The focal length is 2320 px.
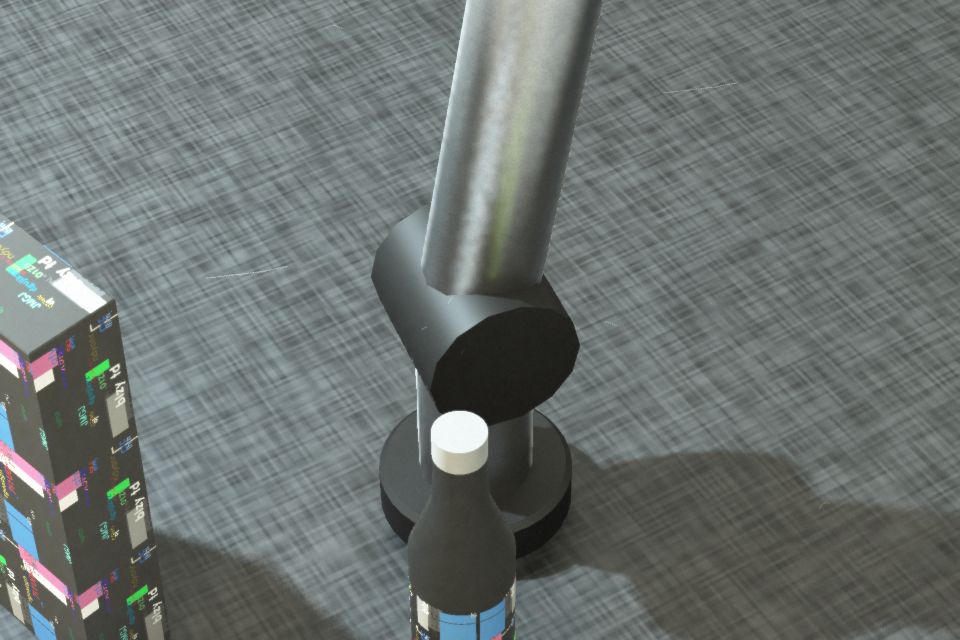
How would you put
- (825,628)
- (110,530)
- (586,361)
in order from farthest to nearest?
(586,361), (825,628), (110,530)

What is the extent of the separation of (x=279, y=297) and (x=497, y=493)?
0.875ft

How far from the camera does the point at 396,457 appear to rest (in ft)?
4.82

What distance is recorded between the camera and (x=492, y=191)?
4.165 feet

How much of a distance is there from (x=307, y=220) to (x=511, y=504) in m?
0.34

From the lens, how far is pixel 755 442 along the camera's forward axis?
1.52m

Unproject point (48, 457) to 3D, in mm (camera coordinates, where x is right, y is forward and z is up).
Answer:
(-230, 1237, -73)

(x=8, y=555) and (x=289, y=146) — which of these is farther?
(x=289, y=146)

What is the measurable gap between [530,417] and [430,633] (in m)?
0.18

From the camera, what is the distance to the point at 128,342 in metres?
1.59

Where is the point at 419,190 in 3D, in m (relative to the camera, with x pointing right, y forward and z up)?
(-0.044, 1.701, 0.095)

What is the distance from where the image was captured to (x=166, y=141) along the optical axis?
1742 mm

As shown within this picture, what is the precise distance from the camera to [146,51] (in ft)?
5.97

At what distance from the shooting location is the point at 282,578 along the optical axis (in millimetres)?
1445

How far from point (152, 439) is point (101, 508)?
0.775 ft

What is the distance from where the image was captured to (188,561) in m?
1.46

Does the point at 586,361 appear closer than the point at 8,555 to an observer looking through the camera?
No

